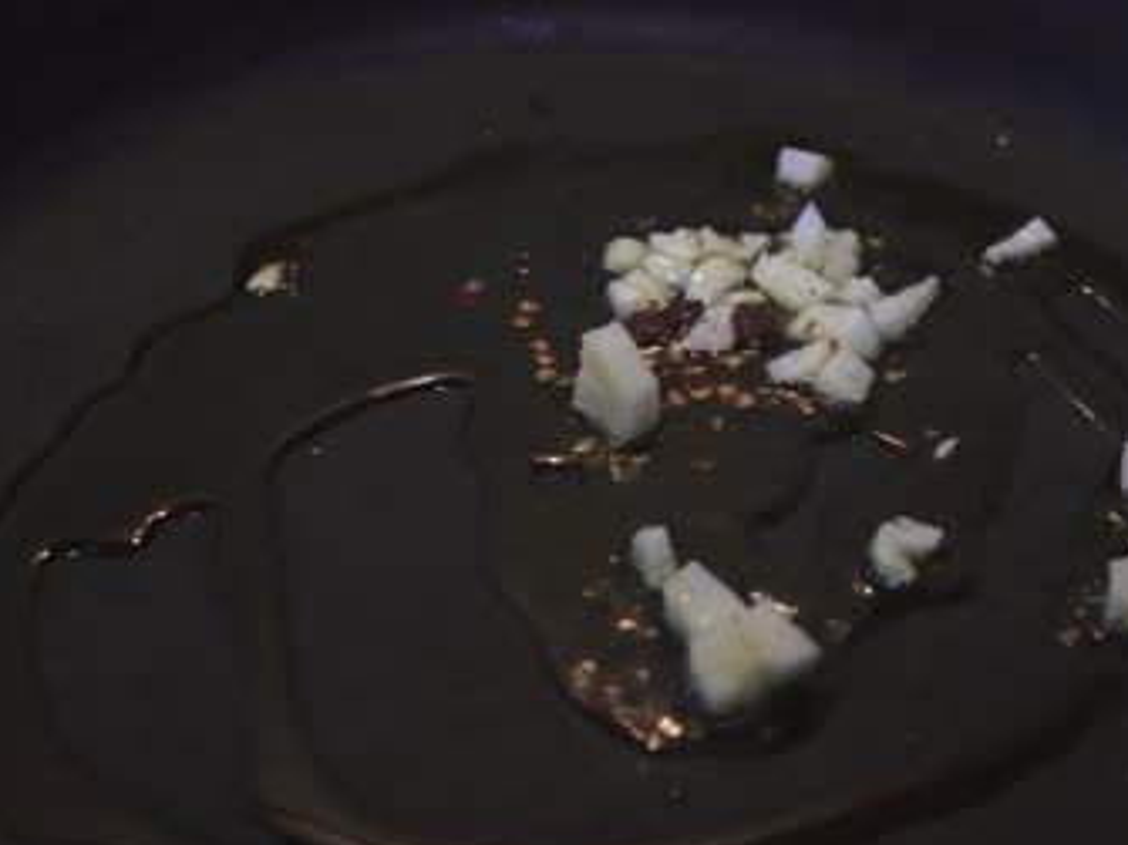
what is distance of the chopped garlic seen at (617,385) to the camera
Reply in plain English. -> It's roughly 13.3 inches from the lens.
between the point at (439,18) and the point at (92,745) which is further from camera
Reply in plain English. -> The farther one is the point at (439,18).
Between the point at (506,203) and the point at (725,685), which is further from where the shot was taken? Reply in plain English. -> The point at (506,203) sits farther back.
I'm wondering how far the chopped garlic seen at (617,385) is from the point at (506,203). Reply in plain English. -> It comes to 2.3 inches.
how far the point at (439,18) from the point at (92,745)
Reply in plain English. -> My estimate is 6.3 inches.
